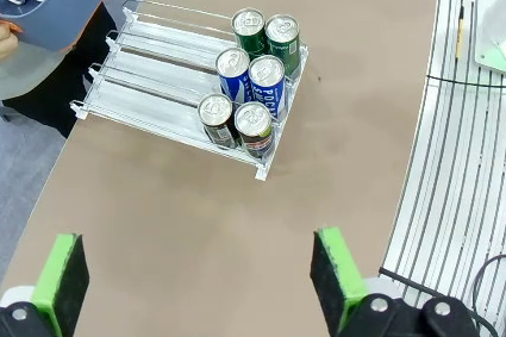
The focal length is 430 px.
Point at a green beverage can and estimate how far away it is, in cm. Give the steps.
Position in the image: (282, 30)
Edges: (269, 46), (299, 46)
Size in the image = 299 - 269 = 30 px
Actual size: about 4.6 cm
Distance = focal length * actual size / size in the image = 430 * 4.6 / 30 = 65.9 cm
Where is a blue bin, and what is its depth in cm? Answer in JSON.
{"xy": [51, 24], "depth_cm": 55.0}
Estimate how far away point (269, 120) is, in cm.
59.3
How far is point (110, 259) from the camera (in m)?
0.679
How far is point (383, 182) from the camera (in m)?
0.639
